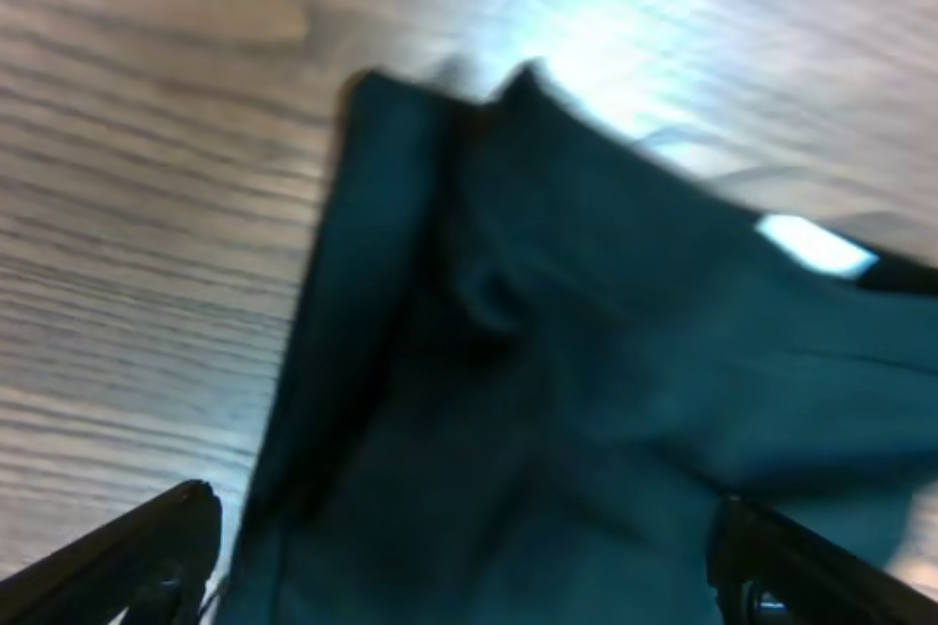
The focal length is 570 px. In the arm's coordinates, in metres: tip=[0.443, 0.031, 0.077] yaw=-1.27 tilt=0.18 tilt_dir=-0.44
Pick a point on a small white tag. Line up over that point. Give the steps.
Small white tag: pixel (815, 243)
Going straight down, the gripper lands at: (433, 339)
Gap right in the image ≈ 0.119 m
Gap up in the image ≈ 0.029 m
Image right, in the arm's axes = (cos(yaw), sin(yaw)) = (cos(-1.27), sin(-1.27)) = (0.296, -0.955)
Image up, in the arm's axes = (-sin(yaw), cos(yaw)) = (0.955, 0.296)
Move = gap right × image right + gap up × image up = 0.119 × (0.296, -0.955) + 0.029 × (0.955, 0.296) = (0.063, -0.105) m
Goal = tip + move = (0.443, 0.031) + (0.063, -0.105) = (0.506, -0.074) m
Distance to move = √(0.063² + (-0.105)²) = 0.122 m
Lined up already (within 0.02 m)? 0.122 ≥ 0.02, so no
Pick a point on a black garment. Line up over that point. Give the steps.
Black garment: pixel (608, 400)
Going straight down, the gripper lands at: (433, 339)
Gap right in the image ≈ 0.057 m
Gap up in the image ≈ -0.022 m
Image right, in the arm's axes = (cos(yaw), sin(yaw)) = (cos(-1.27), sin(-1.27)) = (0.296, -0.955)
Image up, in the arm's axes = (-sin(yaw), cos(yaw)) = (0.955, 0.296)
Move = gap right × image right + gap up × image up = 0.057 × (0.296, -0.955) + (-0.022) × (0.955, 0.296) = (-0.004, -0.061) m
Goal = tip + move = (0.443, 0.031) + (-0.004, -0.061) = (0.439, -0.030) m
Distance to move = √((-0.004)² + (-0.061)²) = 0.061 m
Lined up already (within 0.02 m)? 0.061 ≥ 0.02, so no
